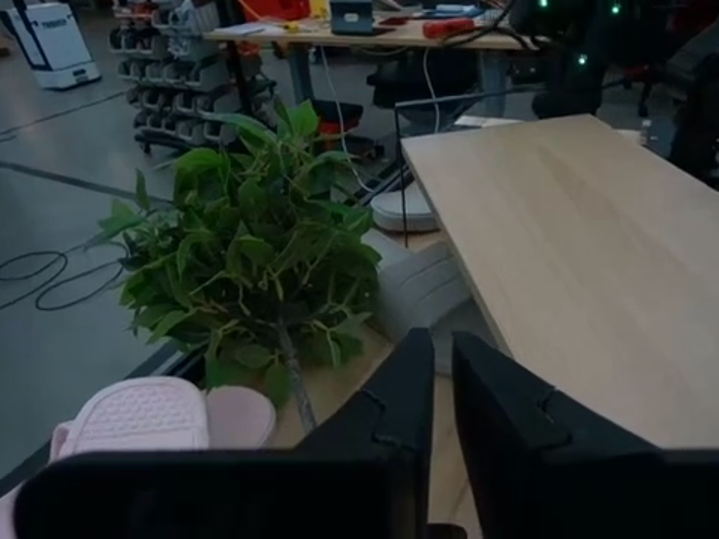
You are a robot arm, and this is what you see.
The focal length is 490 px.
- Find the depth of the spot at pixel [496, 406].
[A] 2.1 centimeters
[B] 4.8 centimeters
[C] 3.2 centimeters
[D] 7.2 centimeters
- [D] 7.2 centimeters
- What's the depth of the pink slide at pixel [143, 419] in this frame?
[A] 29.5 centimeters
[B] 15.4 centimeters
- [A] 29.5 centimeters
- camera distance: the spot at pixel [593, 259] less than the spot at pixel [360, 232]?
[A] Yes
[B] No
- [A] Yes
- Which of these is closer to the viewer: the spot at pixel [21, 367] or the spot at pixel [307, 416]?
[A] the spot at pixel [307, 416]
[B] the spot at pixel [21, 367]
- [A] the spot at pixel [307, 416]
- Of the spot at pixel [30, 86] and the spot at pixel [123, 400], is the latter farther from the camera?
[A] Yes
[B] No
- [B] No
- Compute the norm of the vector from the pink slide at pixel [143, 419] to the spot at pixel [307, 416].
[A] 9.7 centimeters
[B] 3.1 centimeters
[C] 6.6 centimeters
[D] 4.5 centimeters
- [A] 9.7 centimeters
